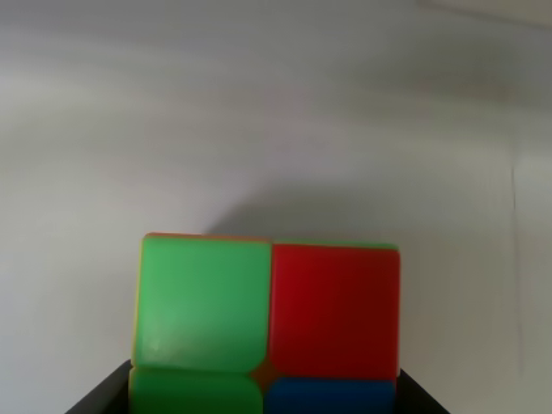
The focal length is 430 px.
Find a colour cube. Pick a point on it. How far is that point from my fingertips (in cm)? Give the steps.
Where the fingertips would meet: pixel (263, 371), depth ≈ 9.9 cm
Colour cube: pixel (266, 372), depth ≈ 7.9 cm
Ahead = object depth − fingertip depth = 7.9 − 9.9 = -2.0 cm
Right of the fingertips ≈ 0.0 cm
Down from the fingertips ≈ -0.6 cm
Straight-line distance = √(ahead² + right² + down²) = √((-2.0)² + 0.0² + (-0.6)²) = 2.1 cm
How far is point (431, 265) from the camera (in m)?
0.153
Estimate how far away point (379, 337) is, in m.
0.081
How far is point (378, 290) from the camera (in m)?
0.082
